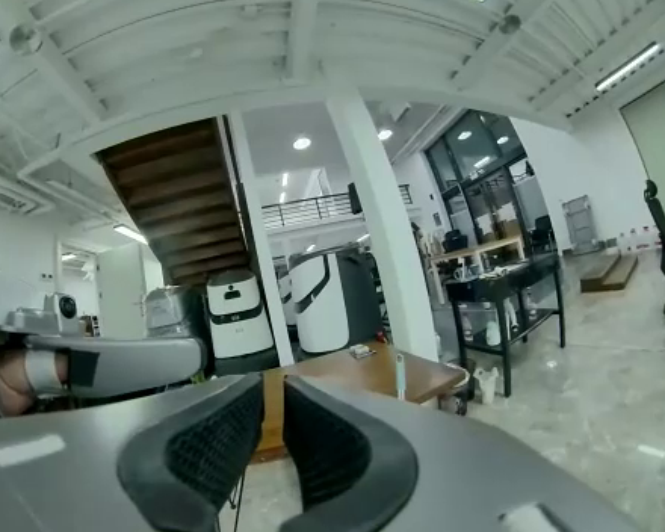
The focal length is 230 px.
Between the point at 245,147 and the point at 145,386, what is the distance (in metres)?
1.873

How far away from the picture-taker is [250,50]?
1.247 m

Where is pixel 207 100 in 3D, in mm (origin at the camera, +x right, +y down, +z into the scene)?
(-883, -1285, 1327)

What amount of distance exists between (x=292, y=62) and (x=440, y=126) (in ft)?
22.050

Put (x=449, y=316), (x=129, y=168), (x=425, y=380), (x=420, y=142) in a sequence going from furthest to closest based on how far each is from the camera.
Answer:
(x=420, y=142) → (x=449, y=316) → (x=129, y=168) → (x=425, y=380)

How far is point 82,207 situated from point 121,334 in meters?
1.981

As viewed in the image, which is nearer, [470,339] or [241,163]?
[241,163]

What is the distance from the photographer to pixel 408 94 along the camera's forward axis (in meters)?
1.978

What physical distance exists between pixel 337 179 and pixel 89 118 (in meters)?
7.653

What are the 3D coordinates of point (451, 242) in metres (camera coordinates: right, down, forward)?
(2.360, -0.447, 4.469)

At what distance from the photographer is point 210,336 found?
7.616 feet

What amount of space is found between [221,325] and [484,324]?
7.731 feet

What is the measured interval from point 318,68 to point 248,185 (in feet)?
4.055

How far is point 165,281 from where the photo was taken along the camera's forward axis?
2749 millimetres

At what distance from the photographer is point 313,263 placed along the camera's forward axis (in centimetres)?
185.9

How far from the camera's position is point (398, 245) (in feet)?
5.095

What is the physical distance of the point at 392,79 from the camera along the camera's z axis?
180.2cm

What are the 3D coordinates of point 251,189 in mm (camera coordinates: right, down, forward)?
(-576, -568, 1547)

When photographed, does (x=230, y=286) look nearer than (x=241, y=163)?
No

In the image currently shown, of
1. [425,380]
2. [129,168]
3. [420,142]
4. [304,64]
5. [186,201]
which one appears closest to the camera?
[425,380]

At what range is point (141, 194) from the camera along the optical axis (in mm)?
1841

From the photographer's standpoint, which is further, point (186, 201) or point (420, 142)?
point (420, 142)

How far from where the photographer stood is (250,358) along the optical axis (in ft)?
6.487
